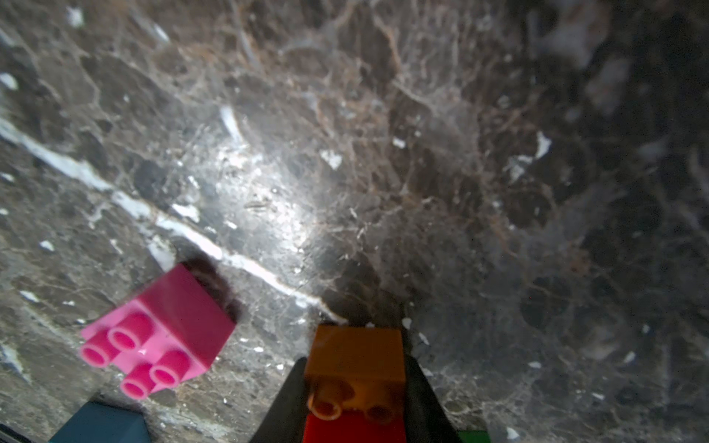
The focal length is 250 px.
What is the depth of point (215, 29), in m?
0.060
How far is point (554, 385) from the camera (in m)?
0.095
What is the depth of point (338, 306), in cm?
9.1
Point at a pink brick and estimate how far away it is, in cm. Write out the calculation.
Location: (163, 336)
Edges: (130, 300), (184, 380)
Span in pixels = sqrt((184 - 130)**2 + (380 - 300)**2) = 97 px
Real span ~ 2.9 cm
Depth = focal length * real span / span in pixels = 250 * 2.9 / 97 = 7.5 cm
